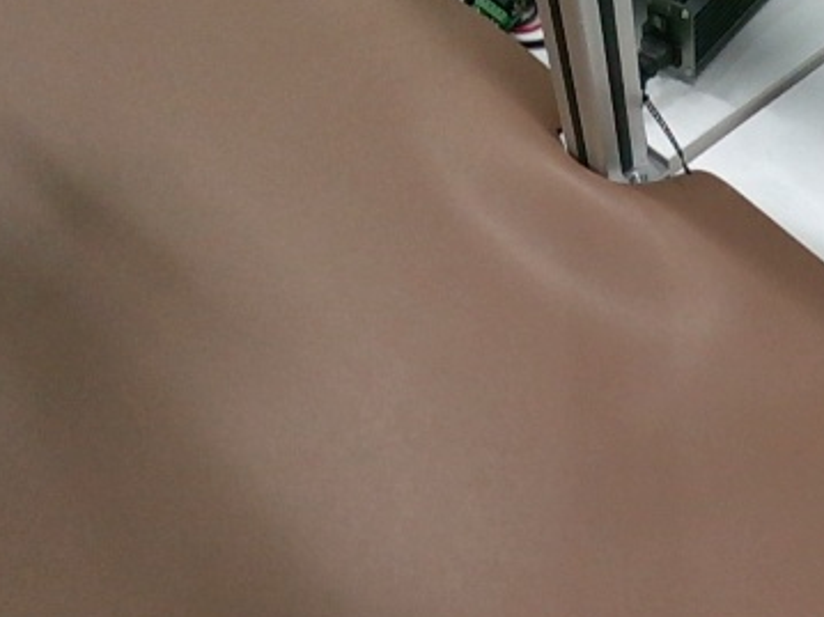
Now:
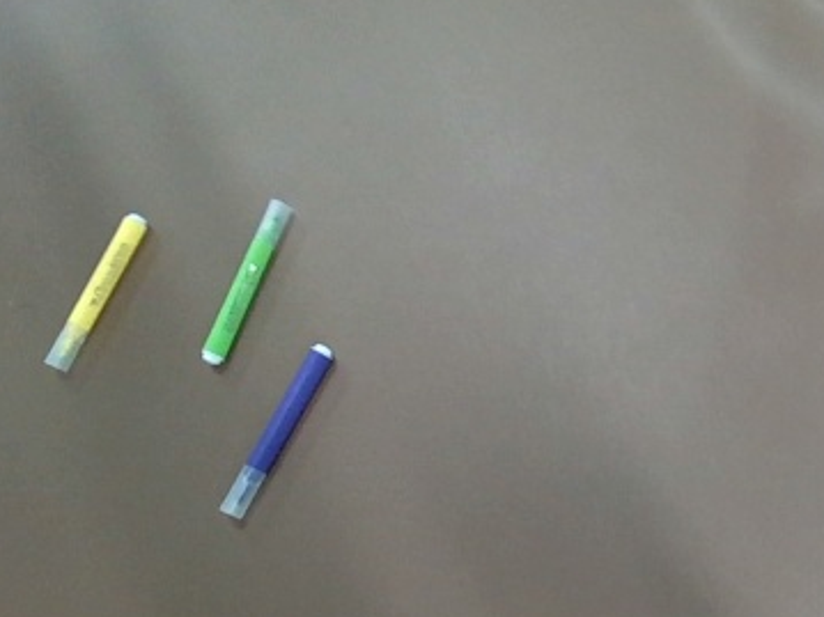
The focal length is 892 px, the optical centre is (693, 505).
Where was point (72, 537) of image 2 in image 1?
out of view
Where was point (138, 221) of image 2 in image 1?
out of view
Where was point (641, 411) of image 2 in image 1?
out of view
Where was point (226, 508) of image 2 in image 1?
out of view
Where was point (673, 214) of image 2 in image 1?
[490, 456]
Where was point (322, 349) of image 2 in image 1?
out of view
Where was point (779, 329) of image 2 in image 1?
[644, 577]
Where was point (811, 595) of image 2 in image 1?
out of view
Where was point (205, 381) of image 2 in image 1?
out of view
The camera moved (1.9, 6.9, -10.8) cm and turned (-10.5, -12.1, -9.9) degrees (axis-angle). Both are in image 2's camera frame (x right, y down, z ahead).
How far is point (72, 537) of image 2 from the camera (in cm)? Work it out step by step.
Same point in image 1: out of view, so can't triangulate
Depth by eye ≈ 62.3 cm
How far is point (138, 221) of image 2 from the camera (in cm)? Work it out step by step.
Same point in image 1: out of view, so can't triangulate
Depth by eye ≈ 67.6 cm
